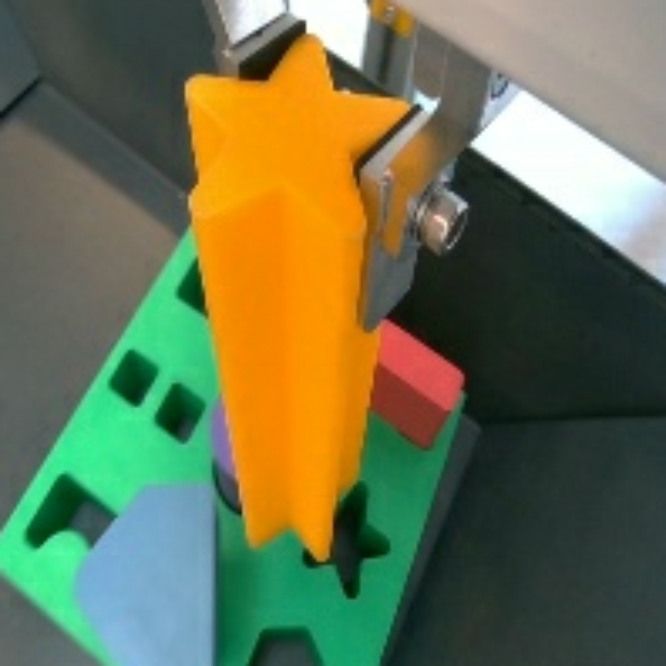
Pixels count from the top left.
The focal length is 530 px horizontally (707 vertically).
Query: Length of the straight line joining point x=227, y=112 and point x=42, y=553 (metres)? Round it.
Result: 0.27 m
Query: Length of the straight line joining point x=546, y=499 and point x=654, y=570 (metres)? Round it.
Result: 0.07 m
Query: Length of the straight line joining point x=72, y=640 and point x=132, y=361 (metres)? Round it.
Result: 0.15 m
Query: Point x=227, y=112 is how far from the camera (metres)? Round it.
Result: 0.13 m
Query: Camera distance of point x=654, y=570 (metres)? Round it.
Result: 0.29 m
Query: distance camera point x=119, y=395
(Unit: metres) Round it.
Result: 0.36 m
Query: Please tell me the depth of point x=546, y=499 as seen from the camera. (Unit: metres) Round it.
Result: 0.35 m
Query: What distance separates point x=42, y=553 from the camera (metres)? Round it.
Result: 0.31 m
